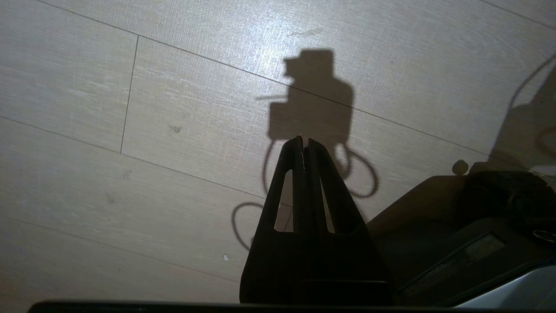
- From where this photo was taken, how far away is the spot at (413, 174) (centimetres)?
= 48.6
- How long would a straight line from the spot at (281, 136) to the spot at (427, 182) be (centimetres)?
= 26.7
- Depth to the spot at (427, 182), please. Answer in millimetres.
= 491
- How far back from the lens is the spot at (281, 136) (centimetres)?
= 46.9
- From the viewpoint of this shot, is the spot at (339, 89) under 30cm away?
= no
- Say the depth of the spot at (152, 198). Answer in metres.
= 0.514
